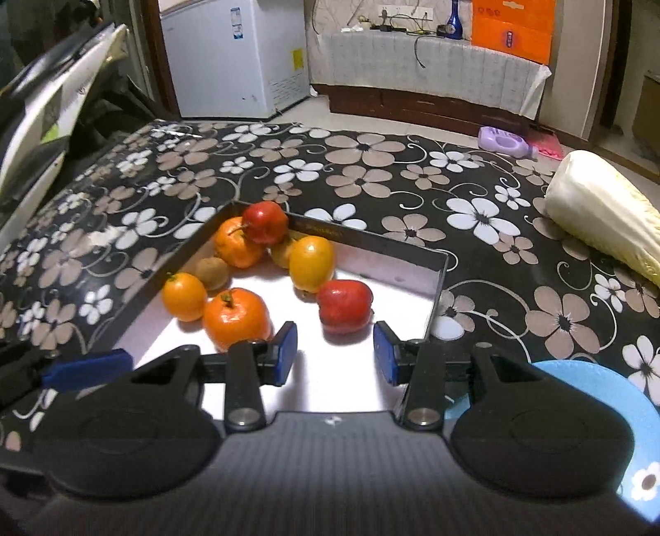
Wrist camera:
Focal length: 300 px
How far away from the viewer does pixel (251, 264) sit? Approximately 22.8 centimeters.
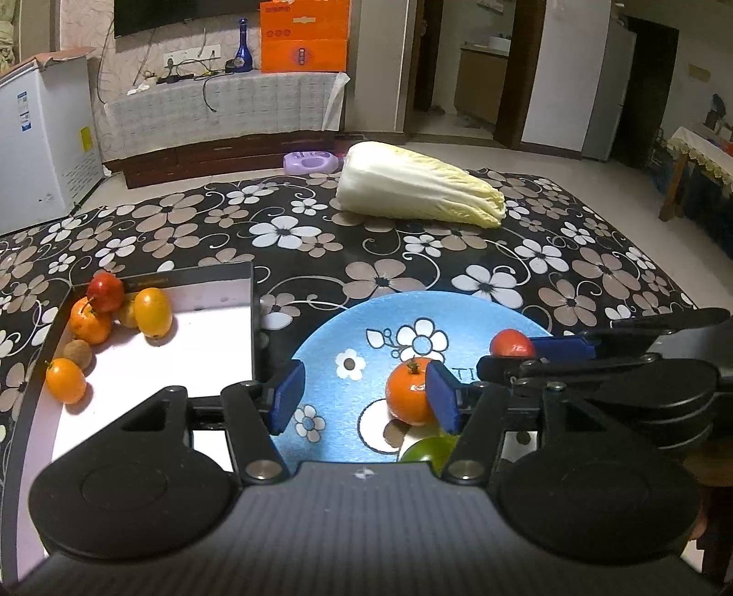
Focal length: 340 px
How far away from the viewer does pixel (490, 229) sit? Approximately 40.6 centimeters.
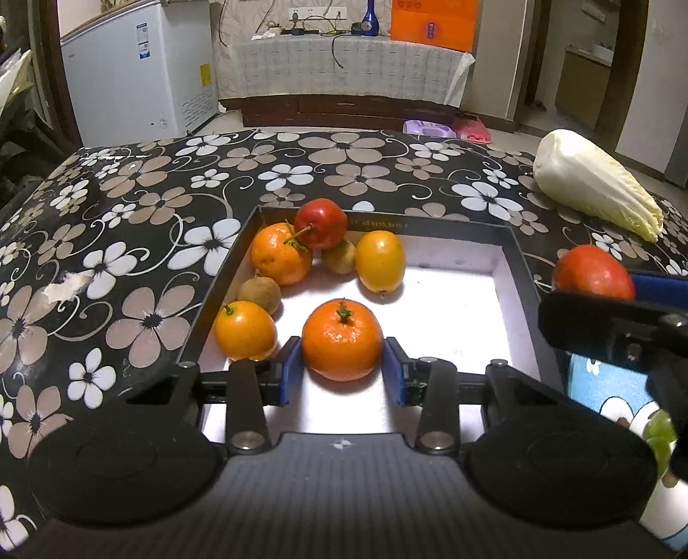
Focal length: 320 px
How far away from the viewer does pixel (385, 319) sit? Approximately 19.3 centimeters.
